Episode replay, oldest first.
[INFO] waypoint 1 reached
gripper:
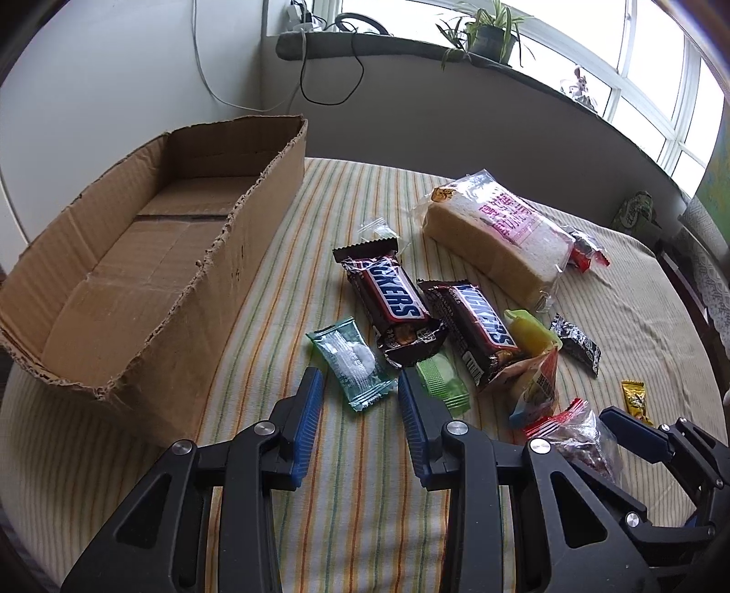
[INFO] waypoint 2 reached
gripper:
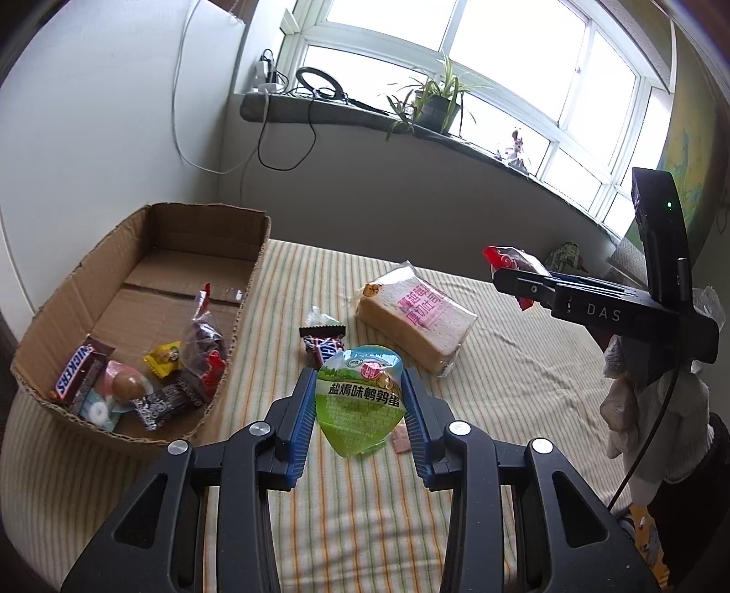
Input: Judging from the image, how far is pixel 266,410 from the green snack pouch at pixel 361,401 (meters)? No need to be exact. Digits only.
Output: 0.11
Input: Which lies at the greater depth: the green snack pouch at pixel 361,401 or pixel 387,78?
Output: pixel 387,78
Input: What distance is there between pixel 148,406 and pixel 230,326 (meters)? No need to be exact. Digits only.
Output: 0.11
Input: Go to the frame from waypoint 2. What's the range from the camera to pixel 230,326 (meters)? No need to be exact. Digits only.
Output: 0.23
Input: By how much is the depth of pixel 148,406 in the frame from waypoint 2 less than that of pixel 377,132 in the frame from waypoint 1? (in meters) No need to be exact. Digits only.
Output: 0.43
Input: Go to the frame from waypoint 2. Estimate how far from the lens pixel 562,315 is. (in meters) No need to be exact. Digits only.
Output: 0.12
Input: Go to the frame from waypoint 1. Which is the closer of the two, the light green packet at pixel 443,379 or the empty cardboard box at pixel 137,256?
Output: light green packet
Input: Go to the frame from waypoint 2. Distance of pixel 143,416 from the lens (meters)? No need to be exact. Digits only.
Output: 0.13
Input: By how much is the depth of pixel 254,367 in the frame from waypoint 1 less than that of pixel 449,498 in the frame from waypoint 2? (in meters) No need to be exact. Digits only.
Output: 0.04
